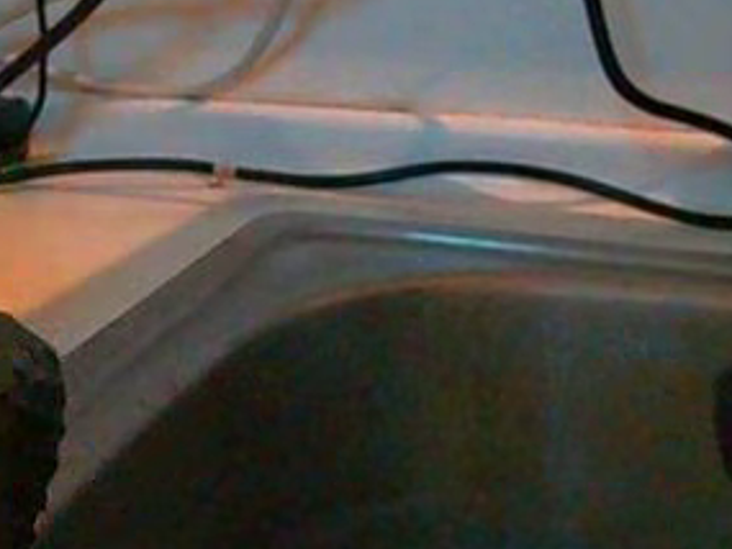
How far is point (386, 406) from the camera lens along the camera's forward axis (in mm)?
390

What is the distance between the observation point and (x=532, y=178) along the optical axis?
0.462 m

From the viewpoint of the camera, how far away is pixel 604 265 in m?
0.399

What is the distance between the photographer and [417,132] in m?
0.471

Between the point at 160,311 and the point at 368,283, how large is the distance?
3.29 inches

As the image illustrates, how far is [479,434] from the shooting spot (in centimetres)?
40.0

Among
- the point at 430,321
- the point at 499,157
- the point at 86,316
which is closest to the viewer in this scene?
the point at 86,316

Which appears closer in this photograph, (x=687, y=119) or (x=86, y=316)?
(x=86, y=316)

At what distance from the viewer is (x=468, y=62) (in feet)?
1.503

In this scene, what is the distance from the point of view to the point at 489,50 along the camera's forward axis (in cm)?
45.3

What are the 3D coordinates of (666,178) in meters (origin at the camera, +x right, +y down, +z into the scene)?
(0.127, -0.041, 0.445)

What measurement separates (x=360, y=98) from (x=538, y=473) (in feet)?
0.616

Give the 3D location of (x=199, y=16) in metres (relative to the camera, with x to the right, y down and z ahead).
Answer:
(-0.078, -0.120, 0.481)

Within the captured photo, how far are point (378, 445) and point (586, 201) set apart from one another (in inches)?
5.79

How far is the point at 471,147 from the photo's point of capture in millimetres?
466

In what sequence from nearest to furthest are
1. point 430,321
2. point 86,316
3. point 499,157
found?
1. point 86,316
2. point 430,321
3. point 499,157

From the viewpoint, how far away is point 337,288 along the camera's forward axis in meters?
0.383

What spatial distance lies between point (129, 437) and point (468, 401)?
0.157 meters

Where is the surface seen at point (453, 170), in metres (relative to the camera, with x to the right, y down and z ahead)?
(0.039, -0.047, 0.469)

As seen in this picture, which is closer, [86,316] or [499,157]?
[86,316]

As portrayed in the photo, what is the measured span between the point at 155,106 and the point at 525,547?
0.264 m

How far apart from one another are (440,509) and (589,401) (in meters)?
0.071

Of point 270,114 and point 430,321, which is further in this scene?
point 270,114
